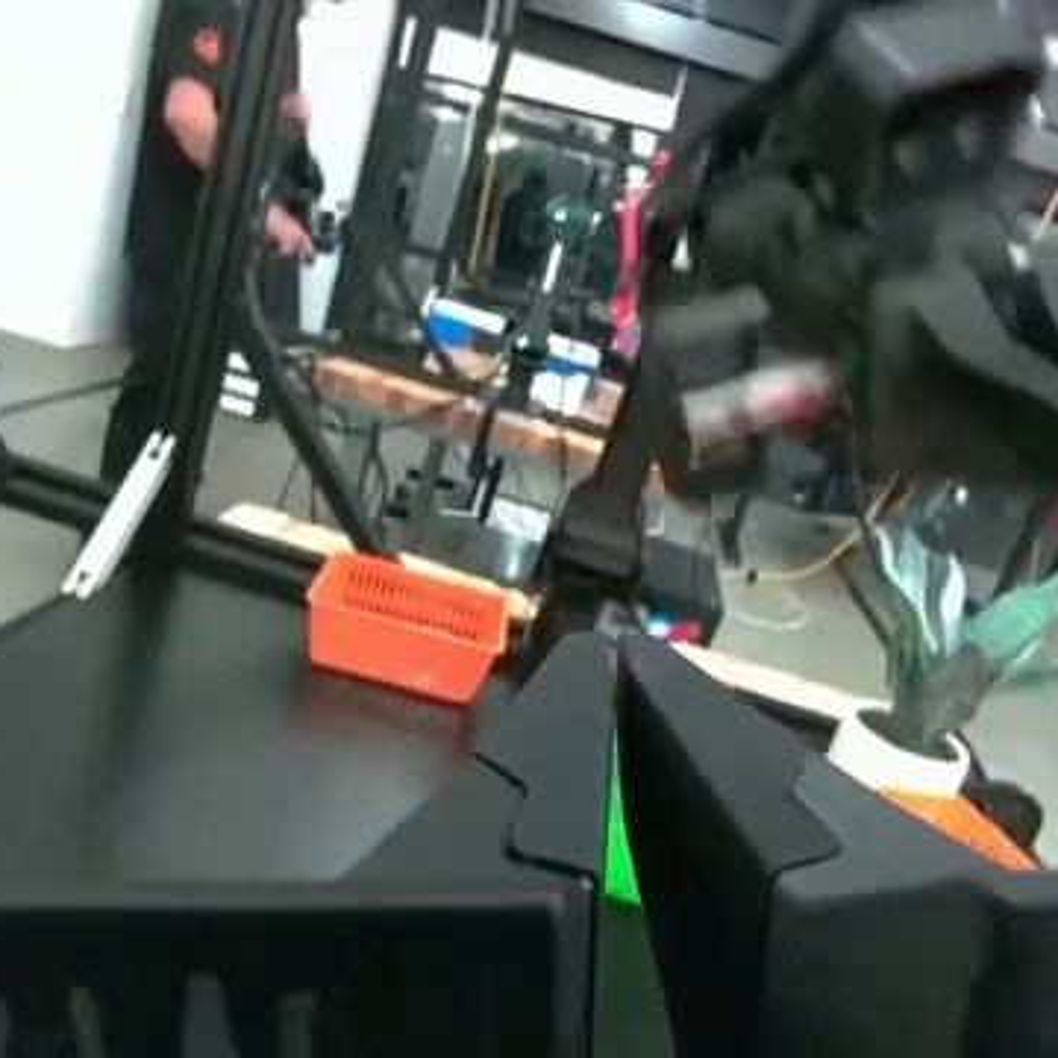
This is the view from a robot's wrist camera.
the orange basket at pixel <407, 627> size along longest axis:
0.15 meters
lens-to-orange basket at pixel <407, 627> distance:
0.71 meters
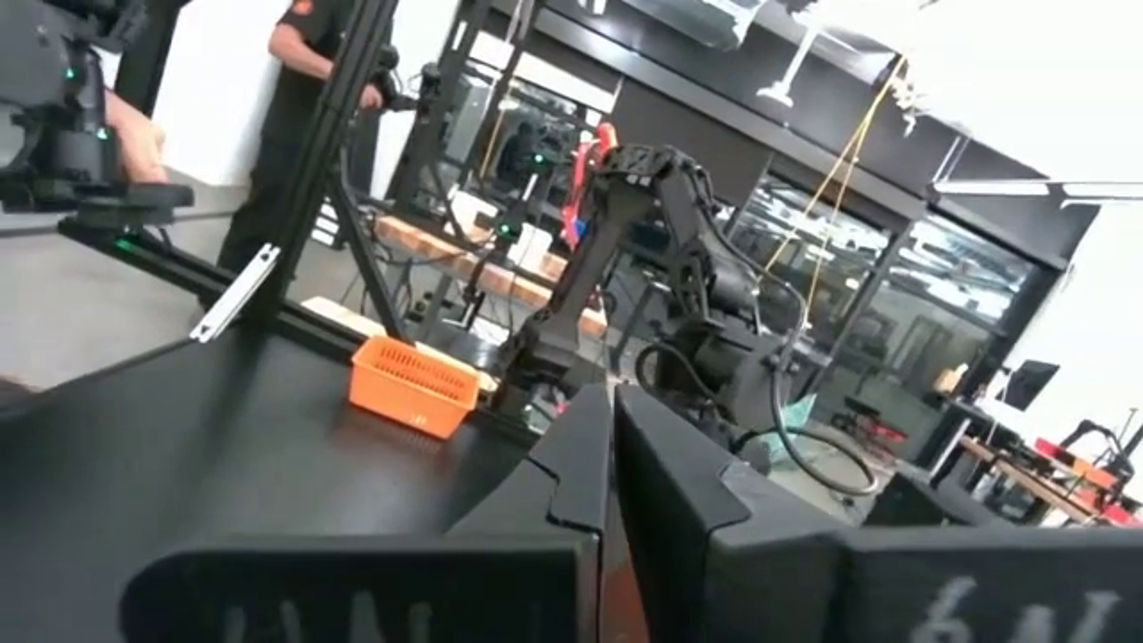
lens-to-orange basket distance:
0.68 meters
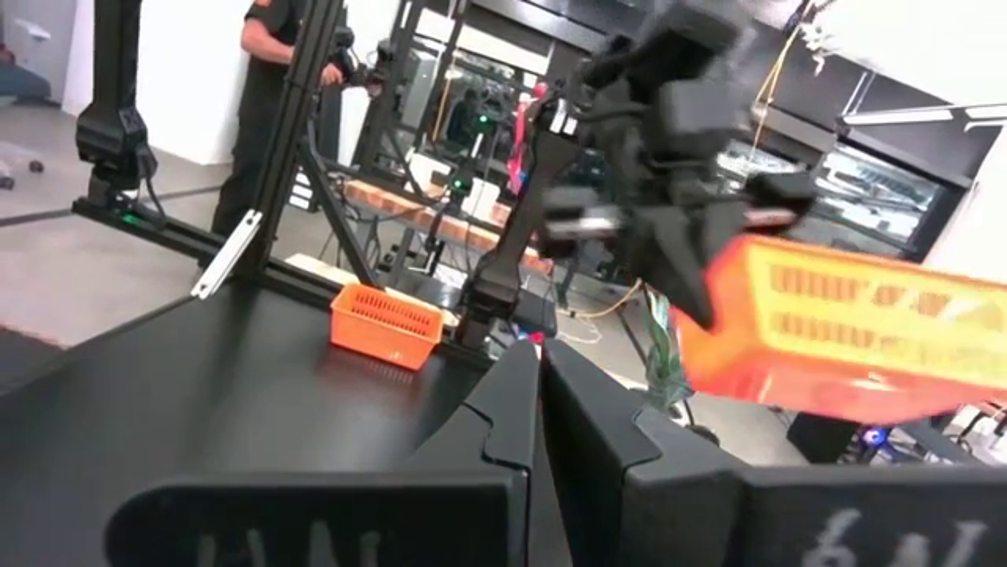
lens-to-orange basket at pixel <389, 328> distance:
0.68 meters
